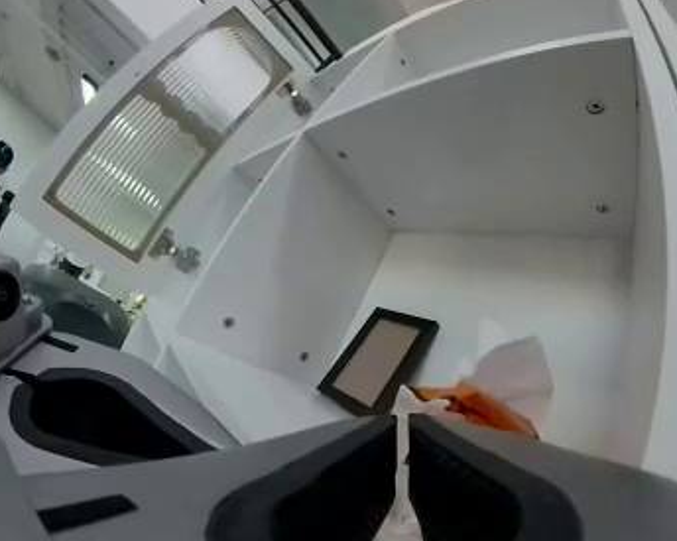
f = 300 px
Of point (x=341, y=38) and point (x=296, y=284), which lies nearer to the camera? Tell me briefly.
Out of point (x=341, y=38) and point (x=296, y=284), closest to the camera is point (x=296, y=284).
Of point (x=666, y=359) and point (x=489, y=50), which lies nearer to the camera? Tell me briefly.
Out of point (x=666, y=359) and point (x=489, y=50), closest to the camera is point (x=666, y=359).
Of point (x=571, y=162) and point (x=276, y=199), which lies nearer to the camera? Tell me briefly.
Out of point (x=571, y=162) and point (x=276, y=199), closest to the camera is point (x=571, y=162).
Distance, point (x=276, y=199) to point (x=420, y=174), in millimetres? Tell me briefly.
From point (x=276, y=199) to point (x=420, y=174) it is 191 mm.
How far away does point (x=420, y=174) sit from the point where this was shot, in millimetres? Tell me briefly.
In this image, the depth of point (x=420, y=174) is roughly 360 mm.
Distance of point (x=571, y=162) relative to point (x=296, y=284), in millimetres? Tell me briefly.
Measured point to point, point (x=296, y=284) and point (x=571, y=162) are 367 mm apart.
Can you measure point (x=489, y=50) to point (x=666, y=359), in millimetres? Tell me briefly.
The Euclidean distance from point (x=489, y=50) to point (x=666, y=359) measures 572 mm.
